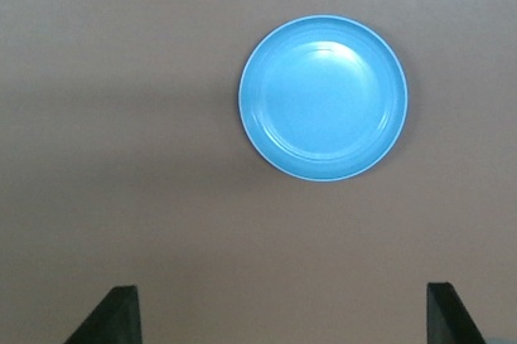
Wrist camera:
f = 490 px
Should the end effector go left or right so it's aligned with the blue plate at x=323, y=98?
right
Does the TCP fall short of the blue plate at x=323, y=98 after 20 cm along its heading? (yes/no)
Yes.
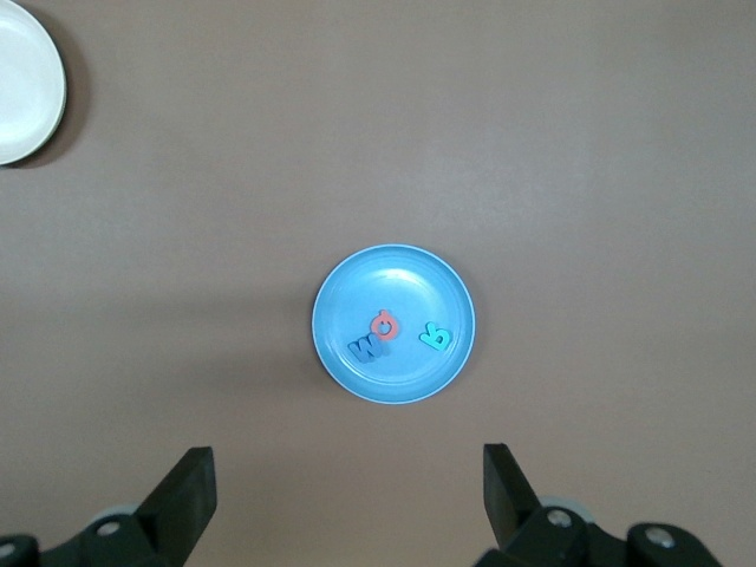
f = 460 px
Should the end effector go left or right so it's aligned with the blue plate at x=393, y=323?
right
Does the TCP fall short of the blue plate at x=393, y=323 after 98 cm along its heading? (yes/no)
No.
